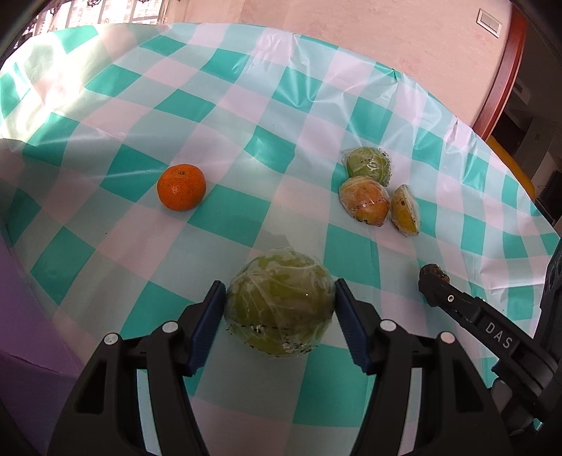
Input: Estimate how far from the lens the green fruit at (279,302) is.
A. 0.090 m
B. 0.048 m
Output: A. 0.090 m
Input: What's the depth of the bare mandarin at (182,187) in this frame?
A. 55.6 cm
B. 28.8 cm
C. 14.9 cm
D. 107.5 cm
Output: C. 14.9 cm
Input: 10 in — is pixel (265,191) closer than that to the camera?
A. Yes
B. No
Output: A. Yes
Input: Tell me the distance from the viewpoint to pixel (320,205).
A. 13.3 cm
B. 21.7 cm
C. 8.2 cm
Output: B. 21.7 cm
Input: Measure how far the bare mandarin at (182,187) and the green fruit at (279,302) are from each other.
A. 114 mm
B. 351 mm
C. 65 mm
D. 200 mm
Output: A. 114 mm
